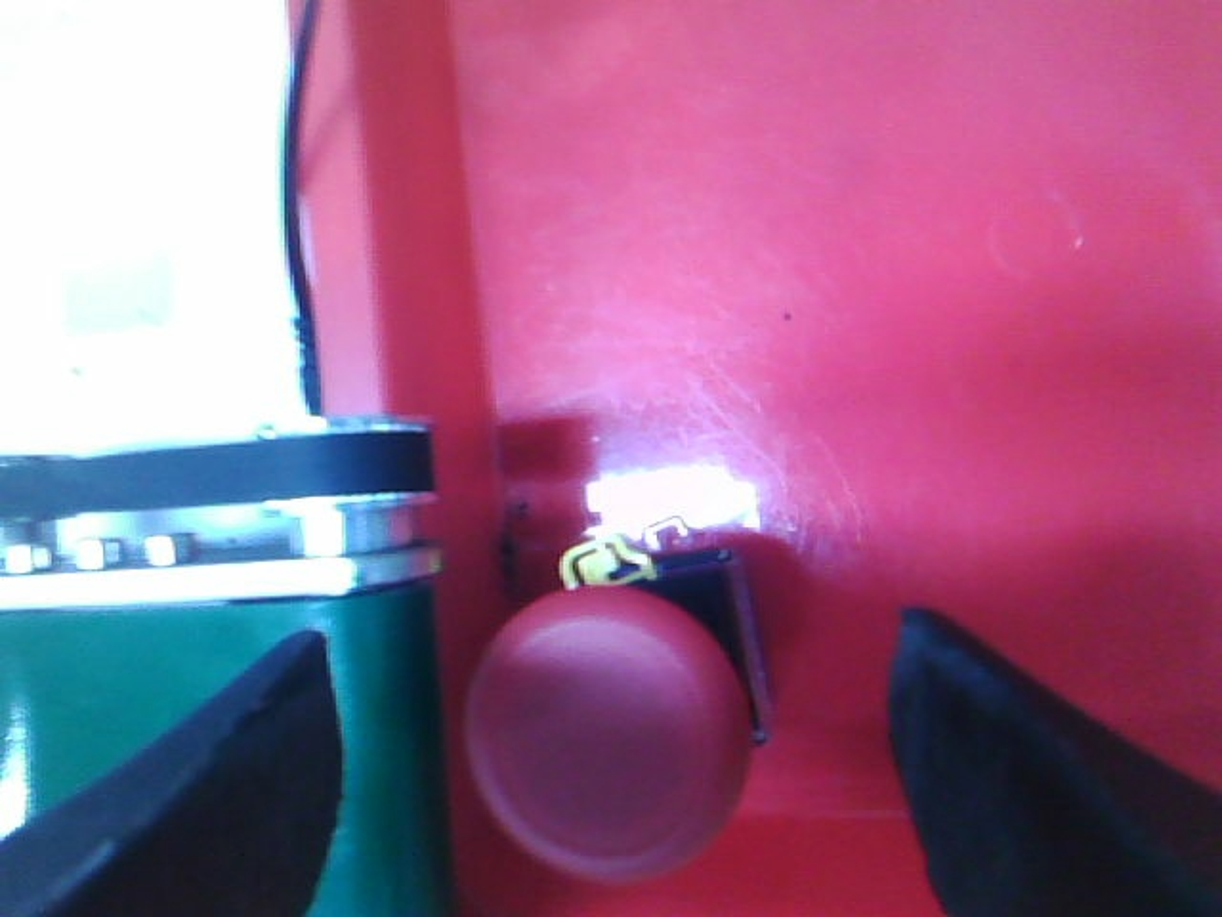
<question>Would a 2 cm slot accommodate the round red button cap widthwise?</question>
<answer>No.</answer>
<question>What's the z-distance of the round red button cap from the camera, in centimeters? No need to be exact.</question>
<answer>12 cm.</answer>
